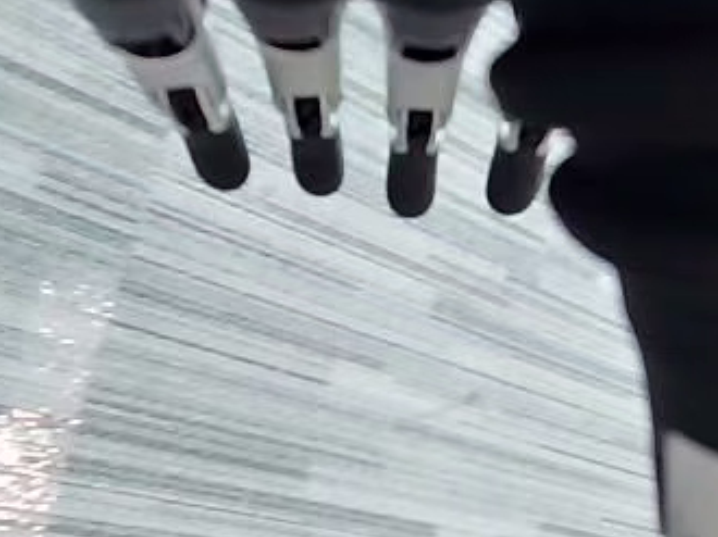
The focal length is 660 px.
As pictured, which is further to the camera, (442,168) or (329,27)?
(442,168)

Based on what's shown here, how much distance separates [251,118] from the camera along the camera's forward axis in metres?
0.678

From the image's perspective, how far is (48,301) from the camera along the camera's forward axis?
0.568 meters

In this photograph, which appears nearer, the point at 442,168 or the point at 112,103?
the point at 112,103

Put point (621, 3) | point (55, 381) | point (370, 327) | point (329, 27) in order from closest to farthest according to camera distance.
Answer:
1. point (621, 3)
2. point (329, 27)
3. point (55, 381)
4. point (370, 327)

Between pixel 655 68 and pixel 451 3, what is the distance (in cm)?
4.4

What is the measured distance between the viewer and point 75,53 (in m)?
0.612

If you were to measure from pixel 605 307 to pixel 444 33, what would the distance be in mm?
807

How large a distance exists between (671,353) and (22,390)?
56.9 centimetres

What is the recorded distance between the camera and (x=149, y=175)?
24.53 inches

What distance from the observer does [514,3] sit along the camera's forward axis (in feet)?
0.237

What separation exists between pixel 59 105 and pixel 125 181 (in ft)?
0.262

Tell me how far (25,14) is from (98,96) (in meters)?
0.084

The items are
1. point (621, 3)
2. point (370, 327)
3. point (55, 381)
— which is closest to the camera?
point (621, 3)

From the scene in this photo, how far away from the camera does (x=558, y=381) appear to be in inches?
31.62

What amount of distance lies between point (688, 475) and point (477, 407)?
2.251ft

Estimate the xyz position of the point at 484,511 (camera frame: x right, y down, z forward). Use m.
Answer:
(0.143, 0.279, 0.724)

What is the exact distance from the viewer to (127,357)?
58.6 cm

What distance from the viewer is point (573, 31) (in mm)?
68

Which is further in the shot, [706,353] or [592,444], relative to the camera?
[592,444]

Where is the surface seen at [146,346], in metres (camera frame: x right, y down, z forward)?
(-0.188, 0.071, 0.595)

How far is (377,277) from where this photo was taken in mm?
714

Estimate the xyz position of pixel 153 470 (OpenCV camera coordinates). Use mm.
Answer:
(-179, 177, 574)
